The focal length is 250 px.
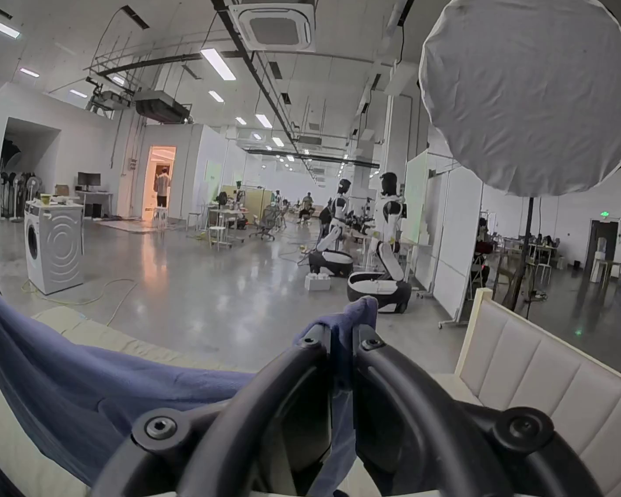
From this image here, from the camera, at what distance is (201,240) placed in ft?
17.689

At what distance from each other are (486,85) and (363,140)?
21.361 feet

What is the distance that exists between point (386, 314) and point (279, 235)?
462.2 cm

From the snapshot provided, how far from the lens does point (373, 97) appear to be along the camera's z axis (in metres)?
5.804

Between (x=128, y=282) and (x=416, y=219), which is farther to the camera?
(x=416, y=219)

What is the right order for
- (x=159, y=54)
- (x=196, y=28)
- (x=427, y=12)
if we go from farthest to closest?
(x=159, y=54) > (x=196, y=28) > (x=427, y=12)

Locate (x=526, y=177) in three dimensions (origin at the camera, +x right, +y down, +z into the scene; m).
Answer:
(0.793, -0.246, 0.653)

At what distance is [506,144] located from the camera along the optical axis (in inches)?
25.06

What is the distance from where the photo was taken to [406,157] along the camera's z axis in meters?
5.294

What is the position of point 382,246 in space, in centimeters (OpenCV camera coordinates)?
(79.5, -1.9, 266.5)

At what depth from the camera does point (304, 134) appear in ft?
23.364

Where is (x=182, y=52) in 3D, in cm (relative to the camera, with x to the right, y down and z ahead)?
(-305.6, -418.0, 392.2)

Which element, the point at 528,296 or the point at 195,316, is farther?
the point at 528,296

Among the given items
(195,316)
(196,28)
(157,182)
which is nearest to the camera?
(195,316)

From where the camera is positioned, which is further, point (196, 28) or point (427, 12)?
point (196, 28)

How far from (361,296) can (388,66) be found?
209.65 inches

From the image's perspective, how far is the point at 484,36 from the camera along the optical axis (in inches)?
17.01

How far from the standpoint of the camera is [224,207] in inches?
241.13

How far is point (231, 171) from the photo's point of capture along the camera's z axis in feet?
23.576

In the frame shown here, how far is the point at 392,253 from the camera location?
2.687 m

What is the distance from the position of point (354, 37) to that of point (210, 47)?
3.096 metres

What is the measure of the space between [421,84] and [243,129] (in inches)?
293.14

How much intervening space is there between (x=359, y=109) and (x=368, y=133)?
0.824 metres
